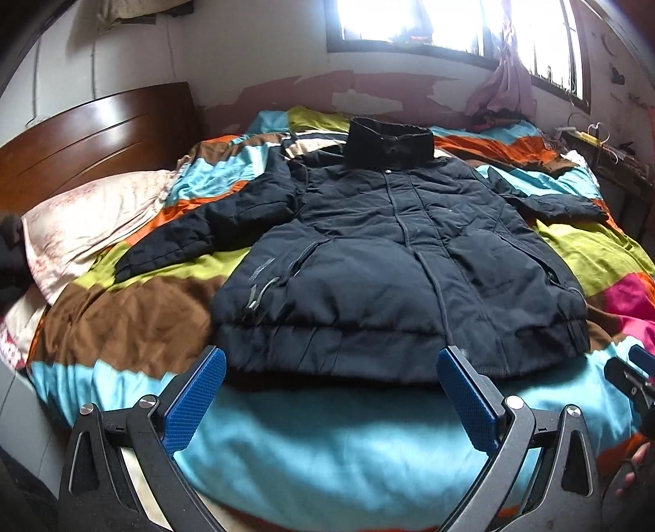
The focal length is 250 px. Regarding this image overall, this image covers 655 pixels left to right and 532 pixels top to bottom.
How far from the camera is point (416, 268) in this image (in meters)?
0.242

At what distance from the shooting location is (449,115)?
1.040m

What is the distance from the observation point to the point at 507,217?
14.61 inches

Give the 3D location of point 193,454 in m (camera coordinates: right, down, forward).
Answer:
(-0.112, 0.149, 0.148)

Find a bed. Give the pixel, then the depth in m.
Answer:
(328, 434), 0.156 m

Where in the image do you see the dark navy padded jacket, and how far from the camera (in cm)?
(393, 266), 23.2 cm

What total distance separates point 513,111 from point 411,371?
1.492 m

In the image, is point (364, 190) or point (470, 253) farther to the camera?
point (364, 190)

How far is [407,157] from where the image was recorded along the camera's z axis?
0.573 m

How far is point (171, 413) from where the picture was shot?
6.1 centimetres

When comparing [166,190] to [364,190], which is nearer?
[364,190]

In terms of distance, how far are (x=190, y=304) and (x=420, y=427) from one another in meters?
0.289

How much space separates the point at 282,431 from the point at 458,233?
1.152 feet

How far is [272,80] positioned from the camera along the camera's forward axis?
105.8 cm

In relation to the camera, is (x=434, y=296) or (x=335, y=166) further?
(x=335, y=166)

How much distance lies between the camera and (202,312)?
0.269 m

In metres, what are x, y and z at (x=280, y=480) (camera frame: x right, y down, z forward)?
(-0.034, 0.148, 0.135)

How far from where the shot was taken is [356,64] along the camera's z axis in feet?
3.146

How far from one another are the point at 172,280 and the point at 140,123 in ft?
3.514
